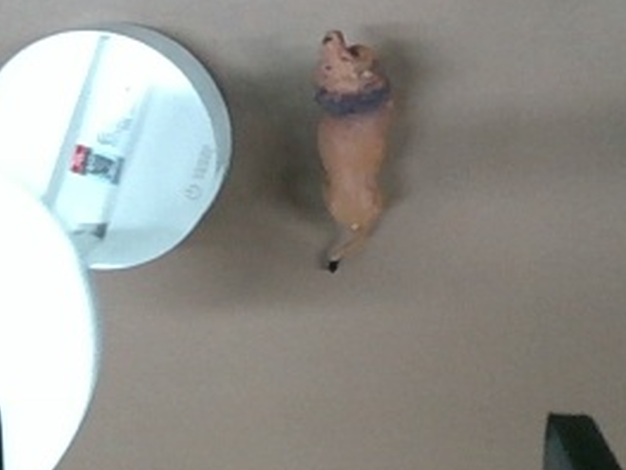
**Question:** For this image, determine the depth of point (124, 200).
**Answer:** 447 mm

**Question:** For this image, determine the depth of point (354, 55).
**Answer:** 389 mm

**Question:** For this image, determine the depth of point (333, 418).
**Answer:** 513 mm

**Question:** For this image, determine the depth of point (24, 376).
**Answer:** 268 mm

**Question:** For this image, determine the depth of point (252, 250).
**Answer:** 487 mm

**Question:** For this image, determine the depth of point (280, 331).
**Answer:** 500 mm

